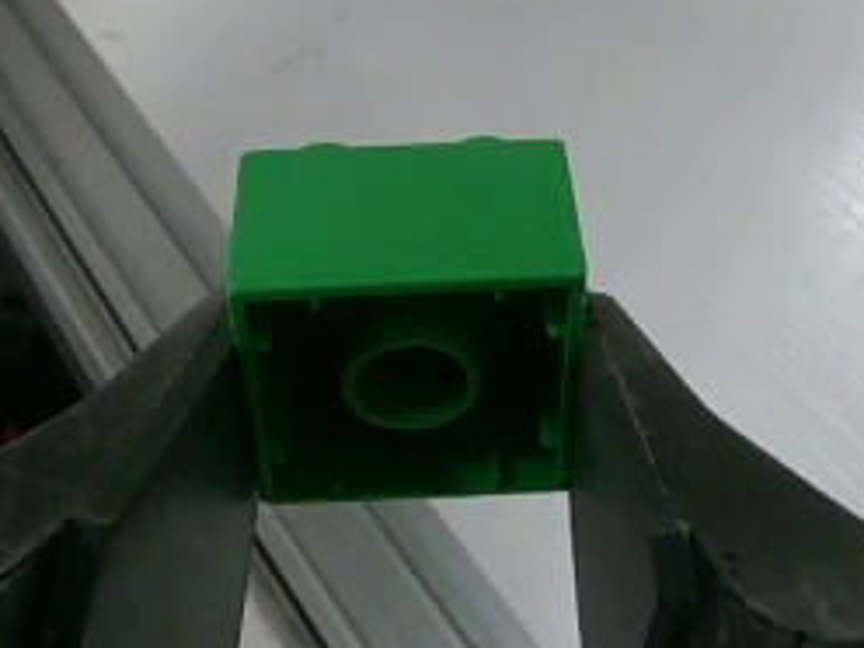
The width across the green lego at <405, 276> works out to 0.032 metres.
The estimated depth of the green lego at <405, 276> from the camera is 0.122 metres.
